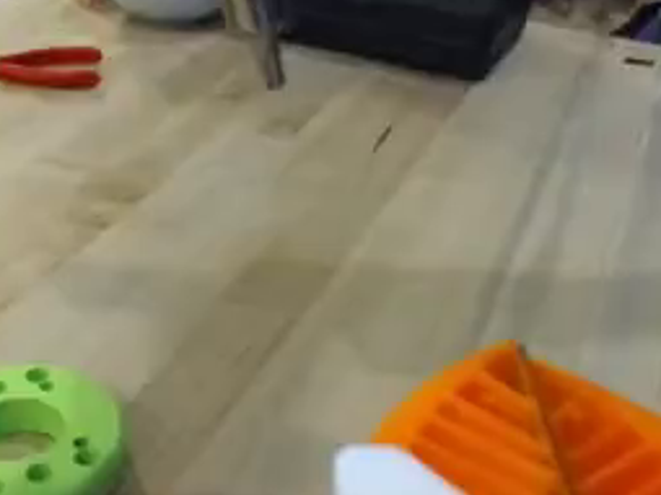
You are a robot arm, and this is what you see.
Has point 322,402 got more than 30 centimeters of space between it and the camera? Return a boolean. true
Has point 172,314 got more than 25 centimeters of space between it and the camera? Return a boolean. true
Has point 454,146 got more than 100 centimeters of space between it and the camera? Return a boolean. false
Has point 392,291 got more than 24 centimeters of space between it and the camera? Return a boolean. true
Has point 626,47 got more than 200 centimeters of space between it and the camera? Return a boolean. false
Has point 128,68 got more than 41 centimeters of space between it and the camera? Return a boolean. true
